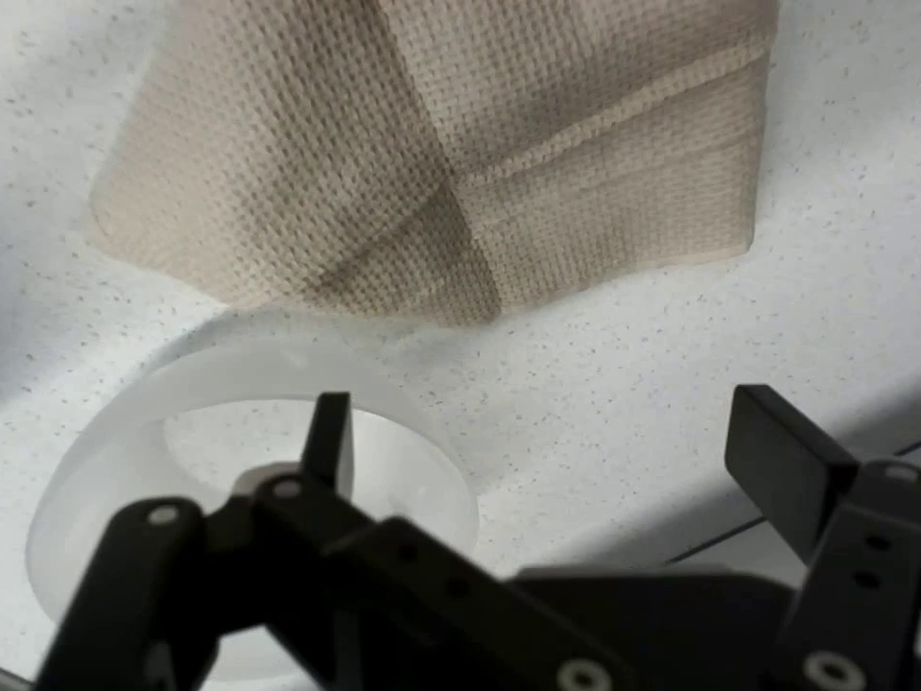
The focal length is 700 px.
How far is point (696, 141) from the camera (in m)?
0.32
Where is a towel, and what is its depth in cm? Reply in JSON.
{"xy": [441, 163], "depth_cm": 30.6}
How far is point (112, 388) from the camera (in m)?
0.35
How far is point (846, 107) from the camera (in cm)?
34.0
